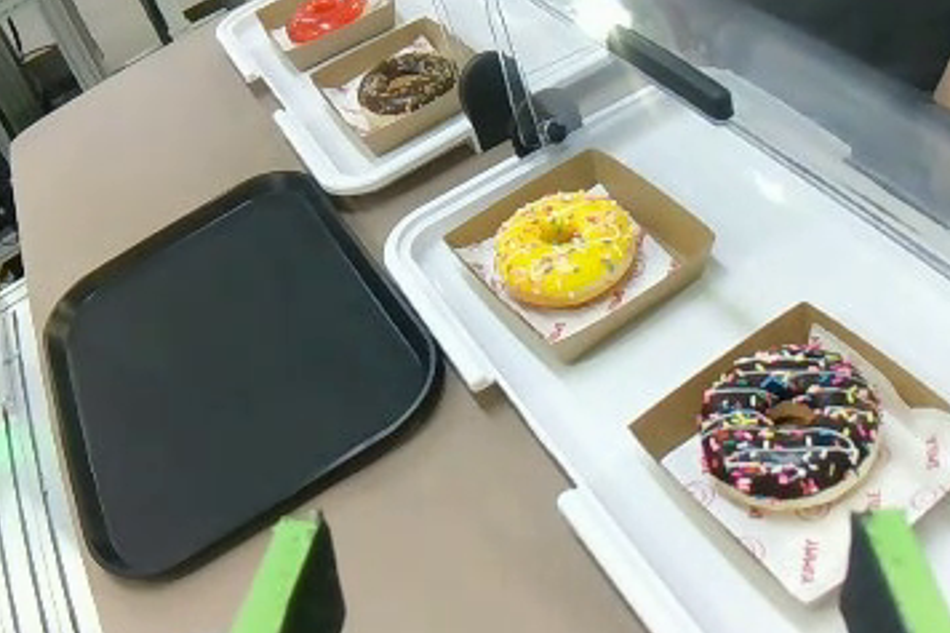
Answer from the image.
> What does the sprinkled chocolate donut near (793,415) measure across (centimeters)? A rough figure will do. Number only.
9
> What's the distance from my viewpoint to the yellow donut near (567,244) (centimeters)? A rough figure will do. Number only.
60
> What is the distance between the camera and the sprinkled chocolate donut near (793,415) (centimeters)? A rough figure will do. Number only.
46
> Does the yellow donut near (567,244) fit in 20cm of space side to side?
yes
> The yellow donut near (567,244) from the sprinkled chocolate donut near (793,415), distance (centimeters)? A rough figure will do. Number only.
20
